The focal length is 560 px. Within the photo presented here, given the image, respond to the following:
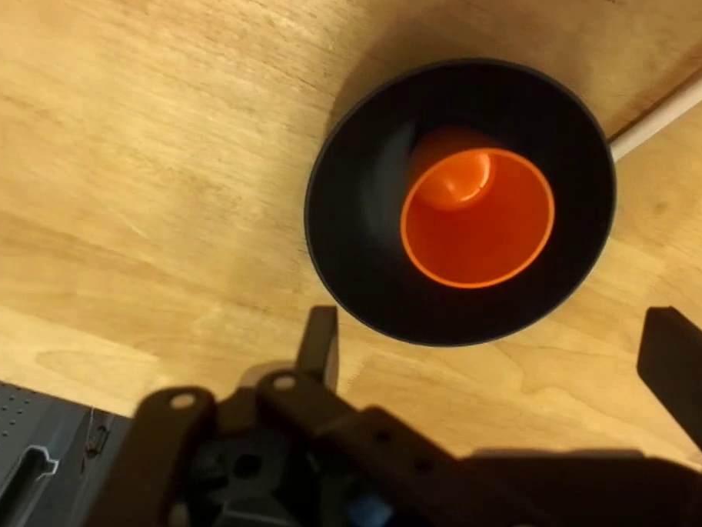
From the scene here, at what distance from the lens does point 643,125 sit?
1.099 feet

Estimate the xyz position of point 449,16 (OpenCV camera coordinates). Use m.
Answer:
(0.056, -0.139, 0.315)

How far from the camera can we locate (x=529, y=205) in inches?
11.83

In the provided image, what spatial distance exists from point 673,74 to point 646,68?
1.8cm

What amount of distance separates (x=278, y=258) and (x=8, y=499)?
18.17 inches

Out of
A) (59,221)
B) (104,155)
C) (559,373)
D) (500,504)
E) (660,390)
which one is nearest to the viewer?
(500,504)

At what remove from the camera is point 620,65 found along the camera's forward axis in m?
0.327

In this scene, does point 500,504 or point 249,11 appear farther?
point 249,11

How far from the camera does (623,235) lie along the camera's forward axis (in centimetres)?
38.4

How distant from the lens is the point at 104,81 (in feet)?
1.109

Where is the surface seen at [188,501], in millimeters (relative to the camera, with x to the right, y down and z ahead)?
(-26, 39, 93)

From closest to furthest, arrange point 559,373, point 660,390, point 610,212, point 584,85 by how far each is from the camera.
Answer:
point 660,390 < point 610,212 < point 584,85 < point 559,373

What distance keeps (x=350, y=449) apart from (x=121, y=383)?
413mm

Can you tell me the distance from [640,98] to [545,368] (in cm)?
21.7

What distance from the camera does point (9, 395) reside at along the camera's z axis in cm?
104.7

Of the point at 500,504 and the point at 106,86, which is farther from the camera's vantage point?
the point at 106,86

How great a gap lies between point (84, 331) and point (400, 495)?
405mm

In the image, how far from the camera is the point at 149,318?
0.422 meters

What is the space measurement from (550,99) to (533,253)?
8.0 cm

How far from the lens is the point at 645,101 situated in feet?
1.108

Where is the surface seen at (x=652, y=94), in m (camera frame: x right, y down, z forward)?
(0.185, -0.104, 0.335)

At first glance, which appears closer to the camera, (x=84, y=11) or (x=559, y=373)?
(x=84, y=11)

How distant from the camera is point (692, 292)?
1.340 ft
